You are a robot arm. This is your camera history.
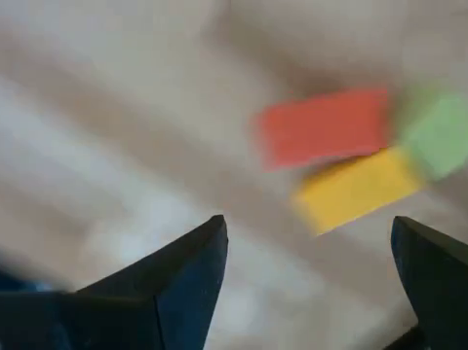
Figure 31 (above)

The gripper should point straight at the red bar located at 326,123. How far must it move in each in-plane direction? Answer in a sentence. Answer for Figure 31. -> The sideways and vertical offset from the gripper's axis to the red bar located at 326,123 is 10 mm right and 28 mm up.
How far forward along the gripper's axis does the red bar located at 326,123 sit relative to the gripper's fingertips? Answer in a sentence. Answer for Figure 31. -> The forward offset of the red bar located at 326,123 from the gripper's fingertips along the gripper's axis is 50 mm.
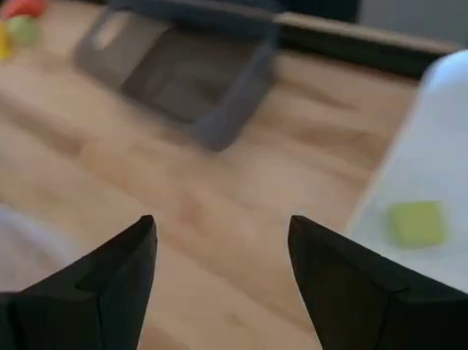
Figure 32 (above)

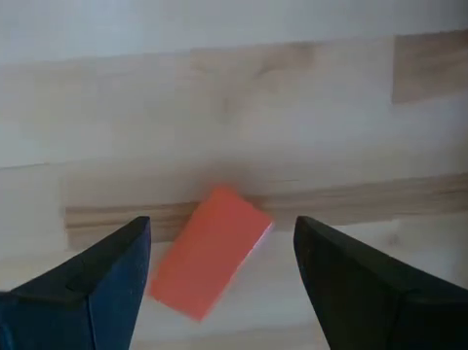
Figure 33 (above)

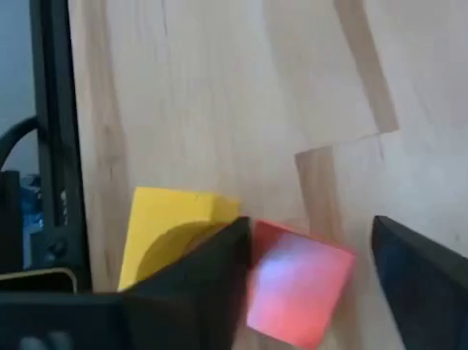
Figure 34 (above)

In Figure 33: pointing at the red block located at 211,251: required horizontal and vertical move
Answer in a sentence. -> Pointing the fingers straight at the red block located at 211,251 calls for a shift of 3 mm left and 26 mm down.
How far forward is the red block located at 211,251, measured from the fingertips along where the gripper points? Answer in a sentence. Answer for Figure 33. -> The axial distance from the jaws to the red block located at 211,251 is 25 mm.
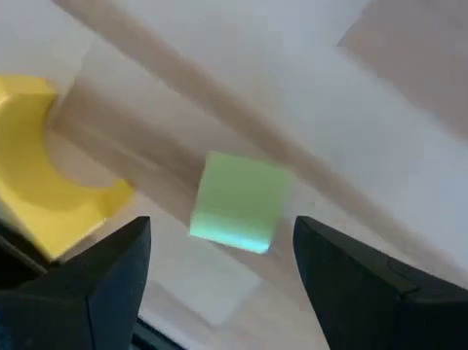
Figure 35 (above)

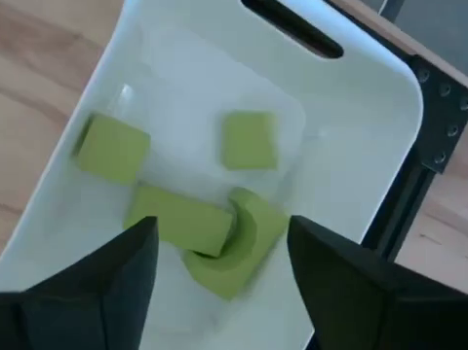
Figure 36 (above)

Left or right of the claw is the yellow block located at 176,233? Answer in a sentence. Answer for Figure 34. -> To line up with the yellow block located at 176,233, the gripper must shift left.
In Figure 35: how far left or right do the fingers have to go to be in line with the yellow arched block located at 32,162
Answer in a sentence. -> Taken left-right from the claw, the yellow arched block located at 32,162 is located 77 mm left.
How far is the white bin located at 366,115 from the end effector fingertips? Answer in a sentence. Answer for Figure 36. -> The distance separating the white bin located at 366,115 from the fingertips is 104 mm.
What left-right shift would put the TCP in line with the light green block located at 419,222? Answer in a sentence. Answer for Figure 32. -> The lateral offset of the light green block located at 419,222 from the gripper fingertips is 153 mm right.
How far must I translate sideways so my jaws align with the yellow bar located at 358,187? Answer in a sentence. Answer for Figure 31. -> In the left-right direction, the yellow bar located at 358,187 is displaced from the claw by 28 mm right.
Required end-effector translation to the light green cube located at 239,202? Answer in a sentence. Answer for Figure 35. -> The fingertips will meet the light green cube located at 239,202 after a gripper-frame move of 6 mm right, 7 mm up and 9 mm forward.
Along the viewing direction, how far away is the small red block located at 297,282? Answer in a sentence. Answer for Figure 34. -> The distance from the camera to the small red block located at 297,282 is 99 mm.
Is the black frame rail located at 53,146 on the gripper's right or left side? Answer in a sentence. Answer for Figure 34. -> To reach the black frame rail located at 53,146, the hand has to go left.
